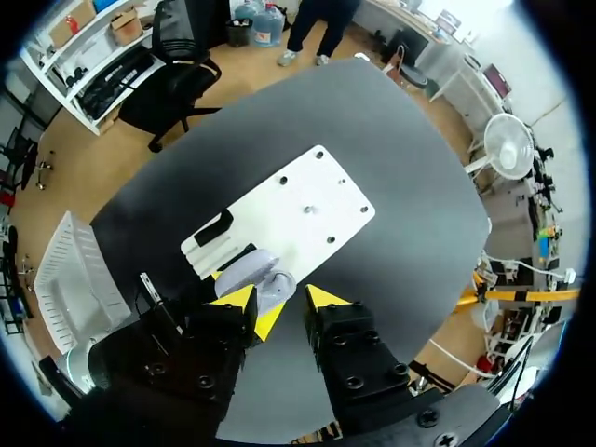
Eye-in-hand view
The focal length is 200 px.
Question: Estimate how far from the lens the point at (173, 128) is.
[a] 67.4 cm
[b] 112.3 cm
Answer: b

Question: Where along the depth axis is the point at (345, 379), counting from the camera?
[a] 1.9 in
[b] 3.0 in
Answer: a

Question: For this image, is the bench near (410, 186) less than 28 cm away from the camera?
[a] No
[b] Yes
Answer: a

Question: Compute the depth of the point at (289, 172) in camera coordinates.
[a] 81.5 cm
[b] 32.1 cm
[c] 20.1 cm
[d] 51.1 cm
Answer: b

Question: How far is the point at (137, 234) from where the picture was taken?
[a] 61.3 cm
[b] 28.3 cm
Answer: b

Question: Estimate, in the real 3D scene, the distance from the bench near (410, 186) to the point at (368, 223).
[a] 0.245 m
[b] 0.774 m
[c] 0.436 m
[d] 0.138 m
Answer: d

